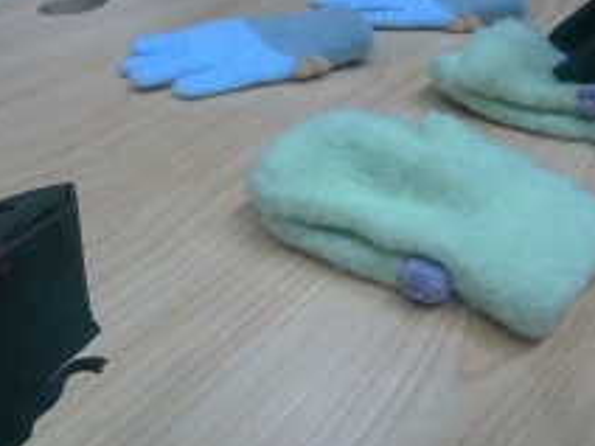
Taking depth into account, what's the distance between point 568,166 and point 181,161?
15.9 centimetres
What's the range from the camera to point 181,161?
25.8 centimetres
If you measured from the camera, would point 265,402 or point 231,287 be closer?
point 265,402
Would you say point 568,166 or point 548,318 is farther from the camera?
point 568,166
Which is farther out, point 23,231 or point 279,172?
point 279,172
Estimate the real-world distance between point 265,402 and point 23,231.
9.7 centimetres
